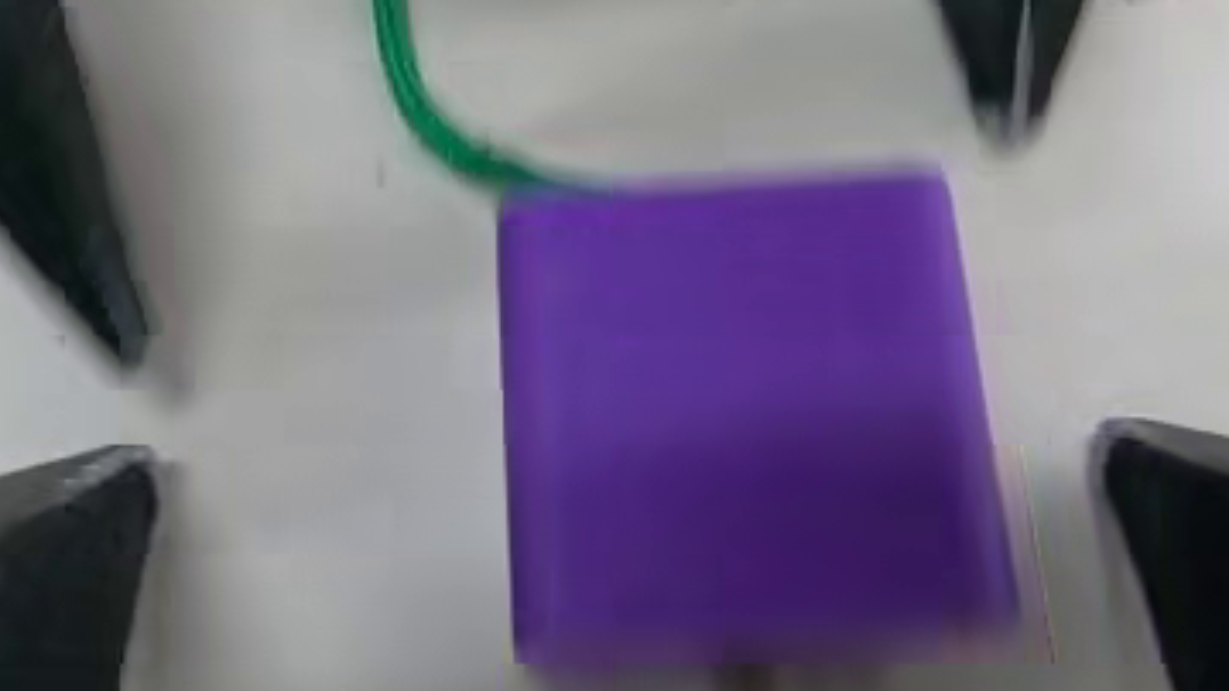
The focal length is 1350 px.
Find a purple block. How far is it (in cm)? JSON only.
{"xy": [744, 374], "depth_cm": 8.5}
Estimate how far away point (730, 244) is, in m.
0.087
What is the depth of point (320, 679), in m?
0.101
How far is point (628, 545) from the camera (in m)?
0.081
